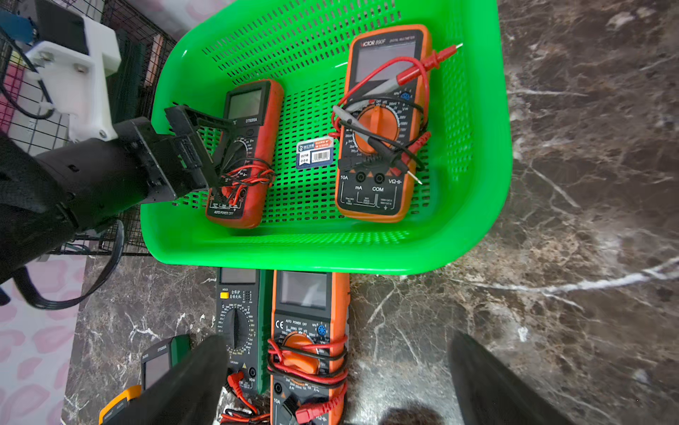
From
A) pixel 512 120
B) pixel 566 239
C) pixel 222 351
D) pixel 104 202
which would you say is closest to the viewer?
pixel 222 351

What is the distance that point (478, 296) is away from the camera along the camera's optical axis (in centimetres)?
21.5

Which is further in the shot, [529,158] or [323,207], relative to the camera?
[323,207]

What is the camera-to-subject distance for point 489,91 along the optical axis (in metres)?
0.14

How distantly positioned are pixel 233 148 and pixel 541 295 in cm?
35.8

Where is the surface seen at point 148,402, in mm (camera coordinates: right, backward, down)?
(-50, -63, 47)

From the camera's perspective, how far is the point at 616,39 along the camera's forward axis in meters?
0.20

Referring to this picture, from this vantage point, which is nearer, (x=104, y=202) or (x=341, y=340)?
(x=104, y=202)

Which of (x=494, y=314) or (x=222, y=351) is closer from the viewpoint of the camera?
(x=222, y=351)

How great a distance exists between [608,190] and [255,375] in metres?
0.38

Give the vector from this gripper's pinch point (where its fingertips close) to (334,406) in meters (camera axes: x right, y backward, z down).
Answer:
(-0.003, -0.119, 0.111)

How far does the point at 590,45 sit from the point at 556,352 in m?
0.24

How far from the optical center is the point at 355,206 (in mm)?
237

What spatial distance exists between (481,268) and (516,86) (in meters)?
0.16

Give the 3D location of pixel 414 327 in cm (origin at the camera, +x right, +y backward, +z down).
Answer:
(7.7, -23.4, 10.5)

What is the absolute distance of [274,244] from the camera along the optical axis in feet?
0.69

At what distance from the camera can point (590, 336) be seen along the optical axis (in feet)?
0.59

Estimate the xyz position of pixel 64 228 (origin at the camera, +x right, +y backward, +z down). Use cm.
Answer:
(-17.8, -15.5, 0.9)

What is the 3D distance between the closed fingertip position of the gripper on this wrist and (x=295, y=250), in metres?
0.10

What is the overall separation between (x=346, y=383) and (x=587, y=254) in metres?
0.23

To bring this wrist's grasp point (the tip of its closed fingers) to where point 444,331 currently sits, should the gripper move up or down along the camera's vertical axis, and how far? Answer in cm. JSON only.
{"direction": "down", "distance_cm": 5.2}

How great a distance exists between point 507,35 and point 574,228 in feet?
0.59

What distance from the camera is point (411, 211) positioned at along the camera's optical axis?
0.24 meters

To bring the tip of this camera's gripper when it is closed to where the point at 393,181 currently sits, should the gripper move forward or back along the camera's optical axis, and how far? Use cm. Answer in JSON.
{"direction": "forward", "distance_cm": 12.7}

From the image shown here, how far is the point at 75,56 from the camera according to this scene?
0.16 metres

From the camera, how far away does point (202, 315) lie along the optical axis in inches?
14.28

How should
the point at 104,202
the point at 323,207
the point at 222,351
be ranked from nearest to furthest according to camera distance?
the point at 222,351, the point at 104,202, the point at 323,207
